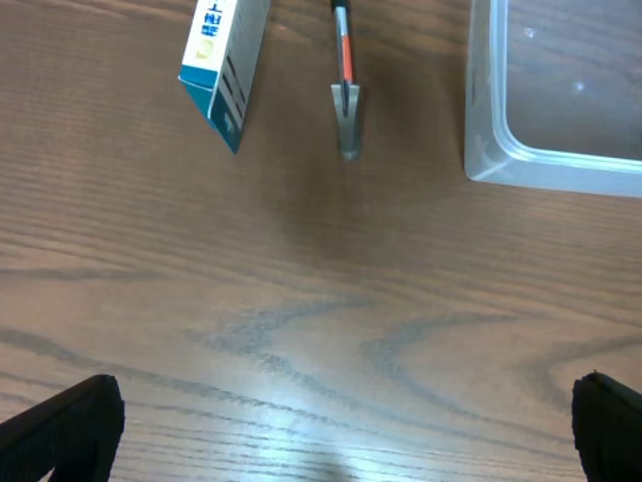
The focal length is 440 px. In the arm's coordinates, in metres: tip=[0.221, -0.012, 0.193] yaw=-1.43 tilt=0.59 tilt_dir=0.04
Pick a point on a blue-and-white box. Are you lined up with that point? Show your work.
Blue-and-white box: at (228, 26)
Spot straight below the gripper: (337, 329)
Error right in the image ≈ -0.065 m
Error up in the image ≈ 0.170 m
Image right, in the arm's axes = (cos(yaw), sin(yaw)) = (cos(-1.43), sin(-1.43)) = (0.140, -0.990)
Image up, in the arm's axes = (-sin(yaw), cos(yaw)) = (0.990, 0.140)
Move = error right · image right + error up · image up = -0.065 · (0.140, -0.990) + 0.170 · (0.990, 0.140) = (0.159, 0.088) m
Target = tip + move = (0.221, -0.012) + (0.159, 0.088) = (0.380, 0.076) m
Length of the move = √(0.159² + 0.088²) = 0.182 m
Lined up (within 0.02 m)? 0.182 ≥ 0.02, so no
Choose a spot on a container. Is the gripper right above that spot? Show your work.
Container: at (607, 89)
Spot straight below the gripper: (337, 329)
Error right in the image ≈ 0.203 m
Error up in the image ≈ 0.180 m
Image right, in the arm's axes = (cos(yaw), sin(yaw)) = (cos(-1.43), sin(-1.43)) = (0.140, -0.990)
Image up, in the arm's axes = (-sin(yaw), cos(yaw)) = (0.990, 0.140)
Move = error right · image right + error up · image up = 0.203 · (0.140, -0.990) + 0.180 · (0.990, 0.140) = (0.207, -0.176) m
Target = tip + move = (0.221, -0.012) + (0.207, -0.176) = (0.428, -0.188) m
Length of the move = √(0.207² + (-0.176)²) = 0.272 m
Lined up (within 0.02 m)? 0.272 ≥ 0.02, so no
